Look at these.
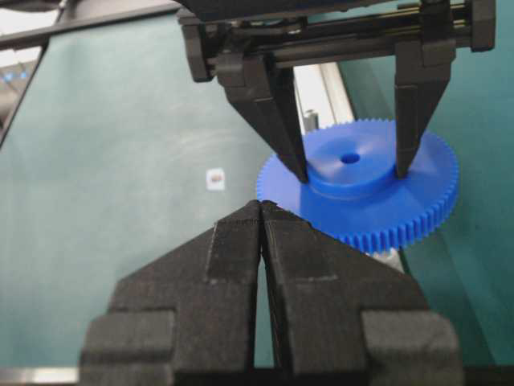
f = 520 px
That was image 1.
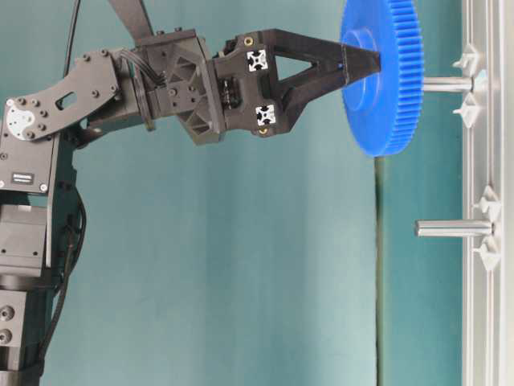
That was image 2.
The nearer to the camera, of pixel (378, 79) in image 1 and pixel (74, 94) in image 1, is pixel (378, 79) in image 1.
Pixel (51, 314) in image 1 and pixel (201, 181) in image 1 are 0.184 metres apart.
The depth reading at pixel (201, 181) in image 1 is 0.520 metres.
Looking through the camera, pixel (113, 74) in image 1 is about 0.710 metres away.
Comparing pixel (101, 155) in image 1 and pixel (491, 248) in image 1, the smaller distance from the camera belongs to pixel (491, 248) in image 1.
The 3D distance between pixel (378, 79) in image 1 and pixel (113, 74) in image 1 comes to 0.355 metres.
